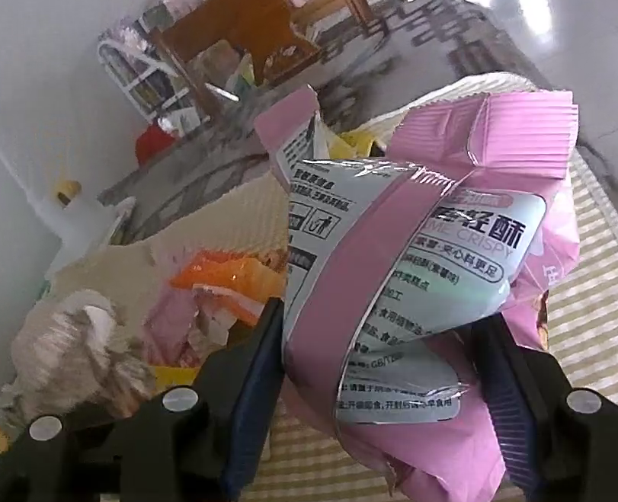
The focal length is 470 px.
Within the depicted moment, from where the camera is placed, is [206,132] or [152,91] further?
[152,91]

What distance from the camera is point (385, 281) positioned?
0.103 m

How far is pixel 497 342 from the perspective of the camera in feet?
0.314

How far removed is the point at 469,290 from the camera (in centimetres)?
9.7

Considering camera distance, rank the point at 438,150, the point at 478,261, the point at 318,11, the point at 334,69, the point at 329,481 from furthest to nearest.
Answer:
the point at 318,11 > the point at 334,69 > the point at 329,481 > the point at 438,150 > the point at 478,261

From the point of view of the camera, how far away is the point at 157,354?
354mm

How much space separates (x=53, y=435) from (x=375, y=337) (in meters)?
0.071

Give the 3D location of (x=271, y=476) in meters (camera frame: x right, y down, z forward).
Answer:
(-0.028, 0.147, 0.282)

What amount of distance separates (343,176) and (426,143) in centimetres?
2.6

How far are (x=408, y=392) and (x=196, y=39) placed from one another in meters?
0.886

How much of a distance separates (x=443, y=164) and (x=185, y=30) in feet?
2.802

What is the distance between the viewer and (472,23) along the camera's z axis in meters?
0.520

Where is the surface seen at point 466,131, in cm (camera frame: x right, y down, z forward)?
(4.3, -3.3, 12.1)

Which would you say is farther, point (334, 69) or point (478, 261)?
point (334, 69)

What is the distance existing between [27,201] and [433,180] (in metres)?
0.908

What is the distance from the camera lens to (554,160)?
107 mm

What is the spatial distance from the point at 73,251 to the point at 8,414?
1.086ft

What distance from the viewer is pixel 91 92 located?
3.751ft

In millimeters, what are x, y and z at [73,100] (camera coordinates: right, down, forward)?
(-629, -368, 1071)

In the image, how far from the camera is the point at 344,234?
114mm

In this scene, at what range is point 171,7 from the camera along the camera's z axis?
1.519m

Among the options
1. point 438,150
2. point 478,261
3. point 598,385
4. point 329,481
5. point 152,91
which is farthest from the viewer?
point 152,91

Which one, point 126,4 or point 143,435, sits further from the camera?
point 126,4
